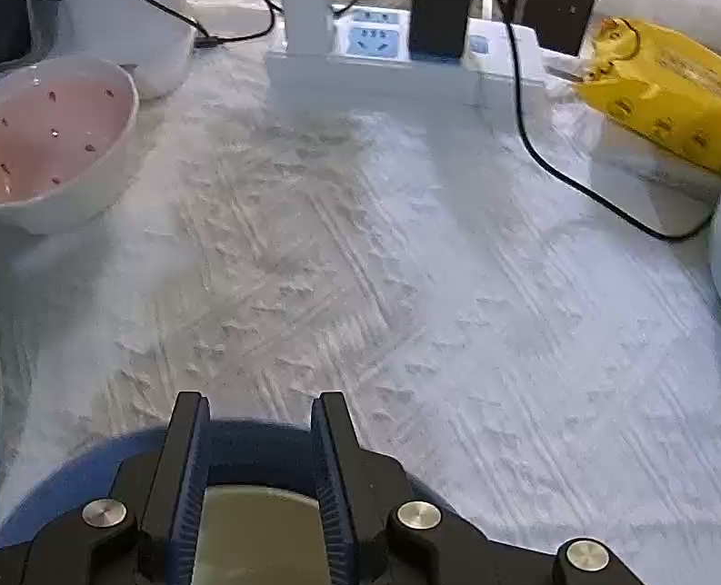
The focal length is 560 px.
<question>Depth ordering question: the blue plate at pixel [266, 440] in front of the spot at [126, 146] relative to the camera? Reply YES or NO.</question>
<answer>YES.</answer>
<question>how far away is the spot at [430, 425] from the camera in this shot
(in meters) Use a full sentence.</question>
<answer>The estimated depth of the spot at [430, 425] from the camera is 0.249 m.</answer>
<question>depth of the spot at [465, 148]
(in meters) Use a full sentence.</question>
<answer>The z-distance from the camera to the spot at [465, 148] is 0.335 m.</answer>
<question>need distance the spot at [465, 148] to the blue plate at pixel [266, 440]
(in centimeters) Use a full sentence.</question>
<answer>Going straight from the spot at [465, 148] to the blue plate at pixel [266, 440] covers 23.7 cm.</answer>
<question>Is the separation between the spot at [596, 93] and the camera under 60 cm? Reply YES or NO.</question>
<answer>YES.</answer>
